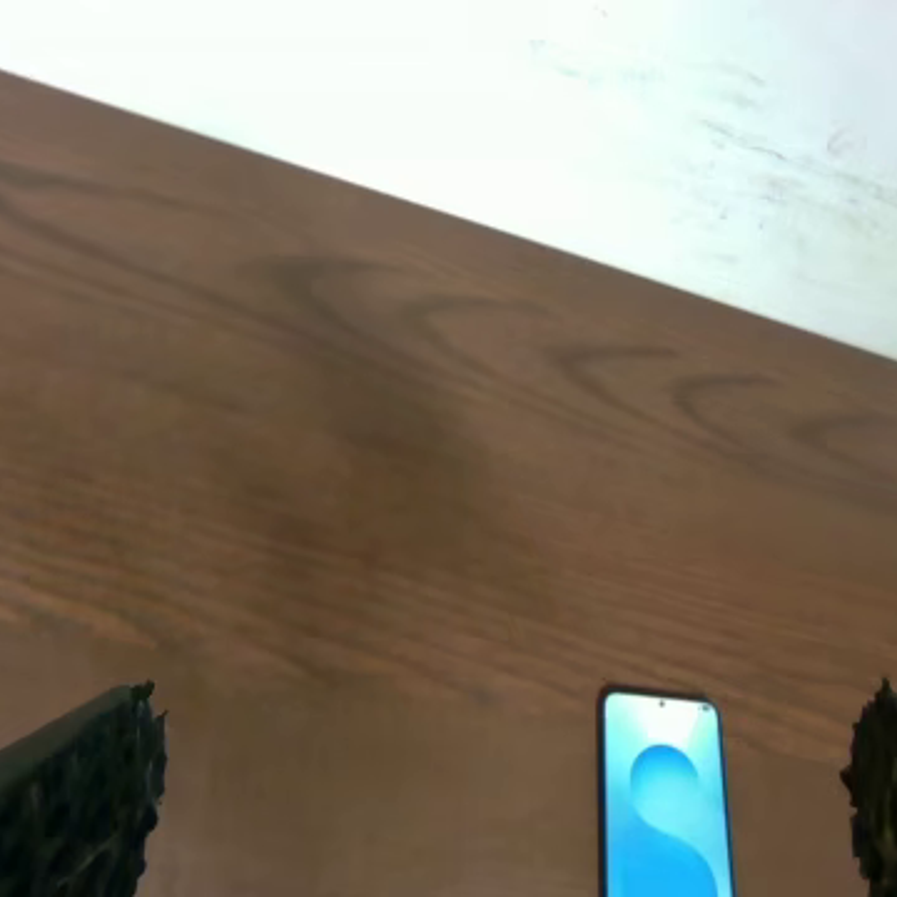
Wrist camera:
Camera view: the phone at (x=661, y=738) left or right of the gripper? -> right
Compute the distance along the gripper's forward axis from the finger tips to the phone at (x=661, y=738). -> 0.267 m
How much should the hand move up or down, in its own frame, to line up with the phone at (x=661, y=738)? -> 0.275 m down
